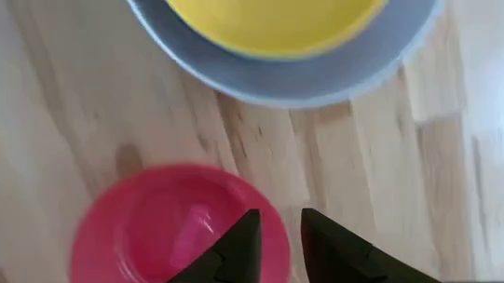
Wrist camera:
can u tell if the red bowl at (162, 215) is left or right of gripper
Left, I think.
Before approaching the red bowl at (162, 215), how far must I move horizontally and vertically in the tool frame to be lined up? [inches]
In the gripper's own frame, pointing the fingers straight at the red bowl at (162, 215) calls for a shift of 2.8 inches to the left and 1.7 inches down.
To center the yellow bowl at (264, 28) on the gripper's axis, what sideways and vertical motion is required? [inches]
It's 0.2 inches to the left and 2.8 inches up.
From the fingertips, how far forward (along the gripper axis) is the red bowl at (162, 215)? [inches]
Close to 3.2 inches.
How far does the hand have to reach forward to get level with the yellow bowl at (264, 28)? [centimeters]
That'd be 10.0 centimeters.
